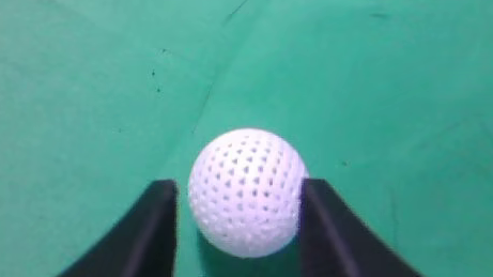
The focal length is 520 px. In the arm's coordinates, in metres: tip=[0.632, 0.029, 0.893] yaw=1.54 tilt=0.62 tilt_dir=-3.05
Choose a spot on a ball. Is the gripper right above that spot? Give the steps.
Ball: pixel (247, 177)
Going straight down, the gripper lands at: (249, 218)
Gap right in the image ≈ 0.000 m
Gap up in the image ≈ 0.012 m
Image right, in the arm's axes = (cos(yaw), sin(yaw)) = (cos(1.54), sin(1.54)) = (0.031, 1.000)
Image up, in the arm's axes = (-sin(yaw), cos(yaw)) = (-1.000, 0.031)
Move = gap right · image right + gap up · image up = 0.000 · (0.031, 1.000) + 0.012 · (-1.000, 0.031) = (-0.012, 0.000) m
Goal = tip + move = (0.632, 0.029) + (-0.012, 0.000) = (0.620, 0.029) m
Distance to move = √((-0.012)² + 0.000²) = 0.012 m
Lined up (within 0.02 m)? 0.012 < 0.02, so yes
